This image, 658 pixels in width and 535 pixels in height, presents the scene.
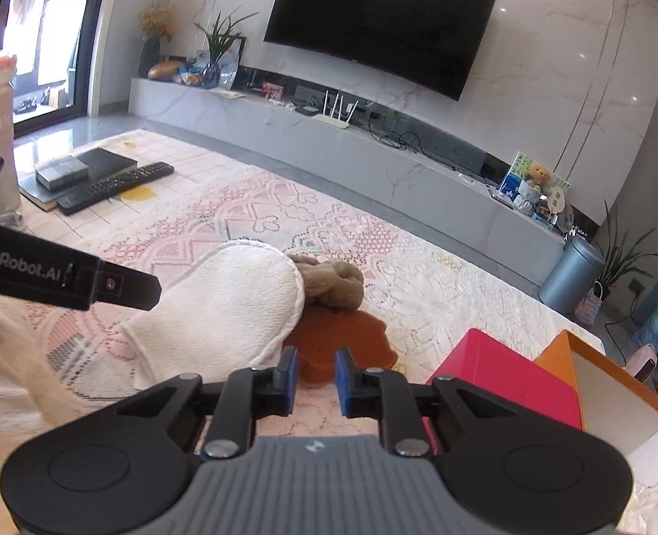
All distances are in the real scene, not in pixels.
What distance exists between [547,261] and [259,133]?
1.788m

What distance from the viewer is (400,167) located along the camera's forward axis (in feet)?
5.243

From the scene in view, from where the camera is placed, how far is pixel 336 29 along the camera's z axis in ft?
4.795

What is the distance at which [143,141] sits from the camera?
1.960 feet

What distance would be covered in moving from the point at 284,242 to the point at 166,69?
7.196 feet

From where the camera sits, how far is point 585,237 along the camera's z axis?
1488mm

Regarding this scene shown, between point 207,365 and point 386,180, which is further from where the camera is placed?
point 386,180

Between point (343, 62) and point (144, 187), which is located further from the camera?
point (343, 62)

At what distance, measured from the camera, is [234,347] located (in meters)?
0.233

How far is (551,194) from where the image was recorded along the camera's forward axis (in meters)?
1.483

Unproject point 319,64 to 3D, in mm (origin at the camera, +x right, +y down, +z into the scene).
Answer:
(-47, -1222, 1687)

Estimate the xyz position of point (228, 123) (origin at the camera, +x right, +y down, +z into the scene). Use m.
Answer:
(-0.609, -0.891, 1.791)

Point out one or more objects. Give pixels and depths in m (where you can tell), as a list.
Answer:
- cream fuzzy sleeve (1, 354)
- rust-brown cloth (345, 340)
- pink box (505, 370): 0.187 m
- open orange box (601, 375)

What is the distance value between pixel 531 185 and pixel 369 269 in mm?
1553

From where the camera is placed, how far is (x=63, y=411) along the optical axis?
16.8cm

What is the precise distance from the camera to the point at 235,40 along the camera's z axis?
5.615 feet

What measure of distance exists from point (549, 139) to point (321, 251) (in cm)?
172.8

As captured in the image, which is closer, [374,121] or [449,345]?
[449,345]
